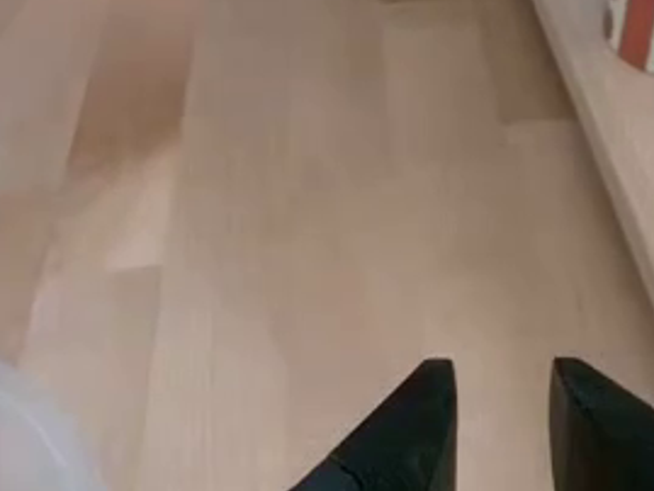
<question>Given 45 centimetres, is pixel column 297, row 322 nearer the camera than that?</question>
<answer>yes</answer>
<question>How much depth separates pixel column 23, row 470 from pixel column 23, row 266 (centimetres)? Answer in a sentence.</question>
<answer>How much farther pixel column 23, row 266 is than pixel column 23, row 470 from the camera: 9.5 centimetres.</answer>
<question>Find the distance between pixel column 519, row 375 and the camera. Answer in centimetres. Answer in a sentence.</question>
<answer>From the viewpoint of this photo, pixel column 519, row 375 is 25.9 centimetres away.</answer>
